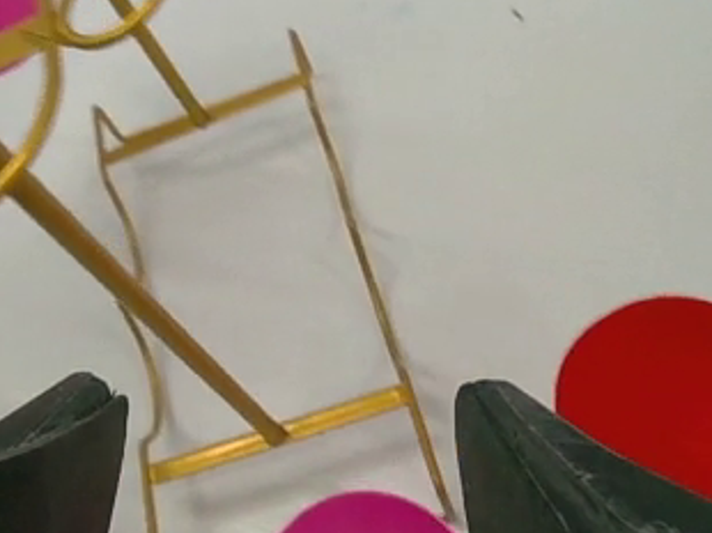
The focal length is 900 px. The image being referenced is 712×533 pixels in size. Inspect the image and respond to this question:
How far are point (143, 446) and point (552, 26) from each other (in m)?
0.387

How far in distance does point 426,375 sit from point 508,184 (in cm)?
13.5

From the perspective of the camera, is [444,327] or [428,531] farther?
[444,327]

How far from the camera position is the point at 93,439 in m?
0.127

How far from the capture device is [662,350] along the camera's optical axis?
0.325m

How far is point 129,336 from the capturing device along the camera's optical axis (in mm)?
579

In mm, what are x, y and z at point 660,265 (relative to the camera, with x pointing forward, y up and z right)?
(519, 1, 171)

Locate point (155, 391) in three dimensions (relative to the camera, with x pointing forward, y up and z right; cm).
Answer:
(54.9, -7.7, -12.4)

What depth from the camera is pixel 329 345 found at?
0.541 metres

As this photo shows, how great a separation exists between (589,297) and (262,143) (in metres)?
0.250

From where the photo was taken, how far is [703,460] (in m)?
0.306

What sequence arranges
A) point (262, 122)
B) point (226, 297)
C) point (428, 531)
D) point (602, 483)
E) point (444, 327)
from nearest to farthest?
point (602, 483)
point (428, 531)
point (444, 327)
point (226, 297)
point (262, 122)

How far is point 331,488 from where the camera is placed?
0.498 metres

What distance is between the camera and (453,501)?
48.0 cm

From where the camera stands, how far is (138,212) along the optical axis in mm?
627

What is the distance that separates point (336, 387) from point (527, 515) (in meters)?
0.425

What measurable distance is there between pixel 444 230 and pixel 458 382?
101 millimetres

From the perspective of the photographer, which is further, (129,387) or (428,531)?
(129,387)

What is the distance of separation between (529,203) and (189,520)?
0.276 m

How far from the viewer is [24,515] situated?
0.312 ft

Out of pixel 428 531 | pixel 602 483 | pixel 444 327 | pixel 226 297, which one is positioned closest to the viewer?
pixel 602 483

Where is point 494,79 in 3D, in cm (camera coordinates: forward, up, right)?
(61.2, 12.5, 9.3)

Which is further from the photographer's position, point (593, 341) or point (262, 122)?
point (262, 122)
